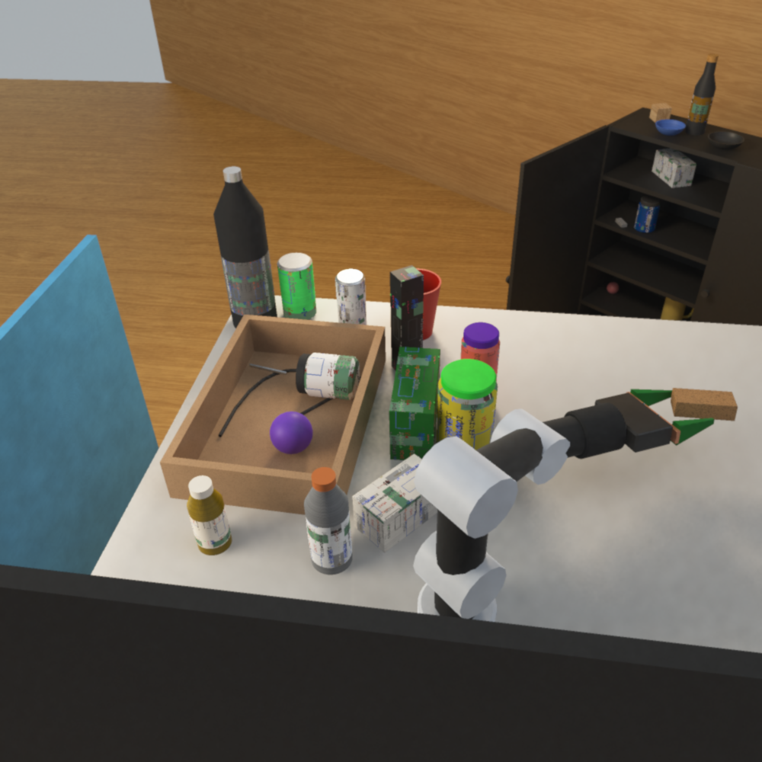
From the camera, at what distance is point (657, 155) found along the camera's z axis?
8.183 feet

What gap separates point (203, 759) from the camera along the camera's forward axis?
723mm

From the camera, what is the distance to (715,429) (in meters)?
1.205

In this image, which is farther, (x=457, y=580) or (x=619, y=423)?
(x=619, y=423)

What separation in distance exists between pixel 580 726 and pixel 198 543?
605 millimetres

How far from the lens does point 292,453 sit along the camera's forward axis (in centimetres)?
115.6

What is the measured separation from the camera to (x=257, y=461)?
1169 millimetres

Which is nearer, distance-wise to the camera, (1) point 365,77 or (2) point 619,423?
(2) point 619,423

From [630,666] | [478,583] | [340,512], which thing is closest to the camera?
[630,666]

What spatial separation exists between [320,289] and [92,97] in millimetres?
3182

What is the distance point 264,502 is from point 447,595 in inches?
13.56

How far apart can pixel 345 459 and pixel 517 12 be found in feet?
9.307

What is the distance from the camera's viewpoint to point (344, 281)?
132.7 cm

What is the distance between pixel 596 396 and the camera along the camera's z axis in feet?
4.181

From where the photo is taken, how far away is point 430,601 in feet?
3.041

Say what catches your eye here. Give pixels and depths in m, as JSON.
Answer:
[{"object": "box", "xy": [406, 310], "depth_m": 1.241}]

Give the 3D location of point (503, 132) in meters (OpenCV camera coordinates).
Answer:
(0.588, -1.192, 3.596)

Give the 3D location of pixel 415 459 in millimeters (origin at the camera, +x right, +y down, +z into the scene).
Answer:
(50, 112, 1076)
